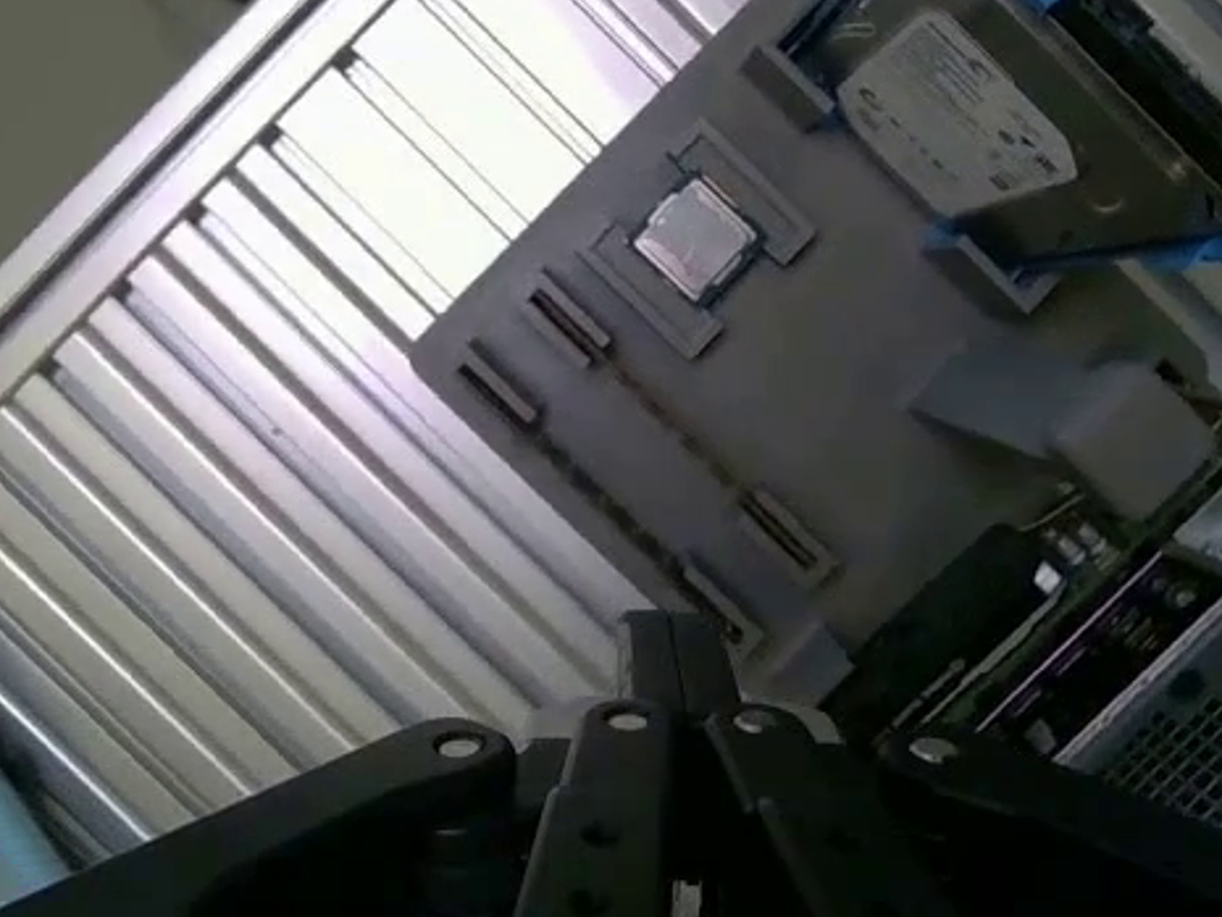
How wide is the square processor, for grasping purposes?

3.5 centimeters.

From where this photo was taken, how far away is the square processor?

36.1 centimeters.

